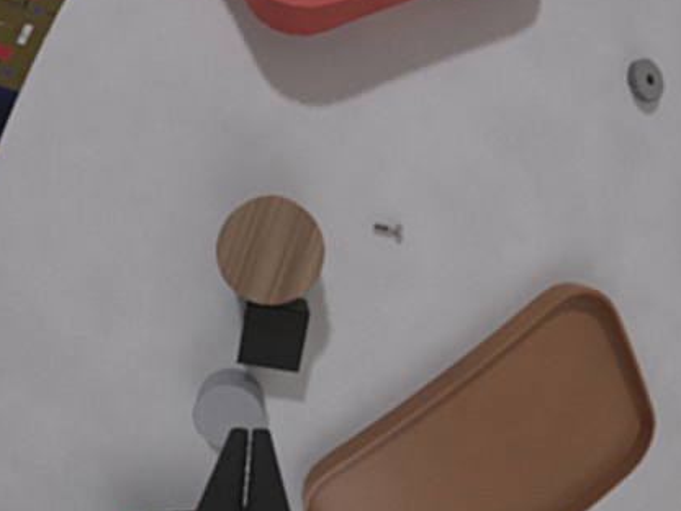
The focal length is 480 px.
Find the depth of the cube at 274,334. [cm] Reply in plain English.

The distance from the camera to the cube at 274,334 is 25.0 centimeters.

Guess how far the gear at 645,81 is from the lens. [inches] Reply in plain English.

The z-distance from the camera to the gear at 645,81 is 11.2 inches.

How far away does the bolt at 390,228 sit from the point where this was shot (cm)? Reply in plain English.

The bolt at 390,228 lies at roughly 28.0 centimeters from the camera.

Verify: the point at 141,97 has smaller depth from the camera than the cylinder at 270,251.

No.

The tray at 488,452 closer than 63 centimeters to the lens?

Yes.

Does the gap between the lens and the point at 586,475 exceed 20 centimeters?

Yes.

